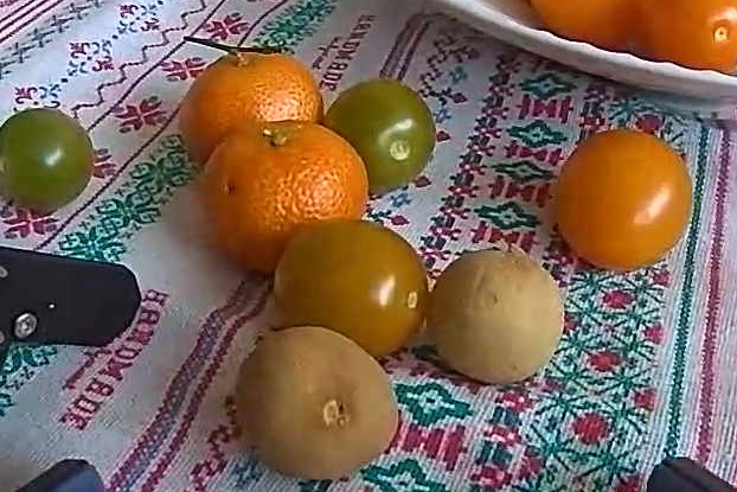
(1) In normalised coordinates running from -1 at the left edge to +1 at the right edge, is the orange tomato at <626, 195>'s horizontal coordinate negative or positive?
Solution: Positive.
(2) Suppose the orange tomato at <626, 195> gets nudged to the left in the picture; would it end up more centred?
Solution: Yes.
